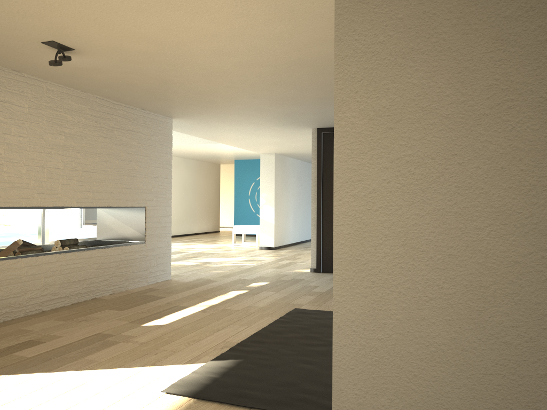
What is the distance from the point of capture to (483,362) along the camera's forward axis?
3.86ft

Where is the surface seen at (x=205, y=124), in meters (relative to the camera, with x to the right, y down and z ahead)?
(-0.88, -0.97, 6.18)

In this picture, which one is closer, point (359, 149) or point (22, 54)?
point (359, 149)

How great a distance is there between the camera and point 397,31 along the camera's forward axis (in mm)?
1263

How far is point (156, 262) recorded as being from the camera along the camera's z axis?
5.46 metres

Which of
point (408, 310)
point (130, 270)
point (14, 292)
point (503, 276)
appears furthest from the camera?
point (130, 270)

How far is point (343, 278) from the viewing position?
4.29ft

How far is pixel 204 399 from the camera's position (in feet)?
7.20

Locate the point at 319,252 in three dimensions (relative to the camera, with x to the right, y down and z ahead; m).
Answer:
(0.62, 0.72, 6.36)

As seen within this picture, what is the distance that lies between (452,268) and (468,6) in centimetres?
67

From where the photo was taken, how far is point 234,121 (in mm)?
5968

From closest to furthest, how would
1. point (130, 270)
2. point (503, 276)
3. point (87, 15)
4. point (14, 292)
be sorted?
point (503, 276) → point (87, 15) → point (14, 292) → point (130, 270)

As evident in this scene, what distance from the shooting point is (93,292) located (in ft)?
14.9

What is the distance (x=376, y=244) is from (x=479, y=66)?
20.5 inches

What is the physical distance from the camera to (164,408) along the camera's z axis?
2.12 metres

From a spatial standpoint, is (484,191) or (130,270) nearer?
(484,191)

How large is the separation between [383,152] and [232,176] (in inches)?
663

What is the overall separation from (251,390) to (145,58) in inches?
93.1

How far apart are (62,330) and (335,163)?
288cm

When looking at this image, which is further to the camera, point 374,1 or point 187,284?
point 187,284

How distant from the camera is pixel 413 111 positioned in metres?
1.24

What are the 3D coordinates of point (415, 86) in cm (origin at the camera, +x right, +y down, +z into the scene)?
(37, -29, 124)

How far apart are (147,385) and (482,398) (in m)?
1.73
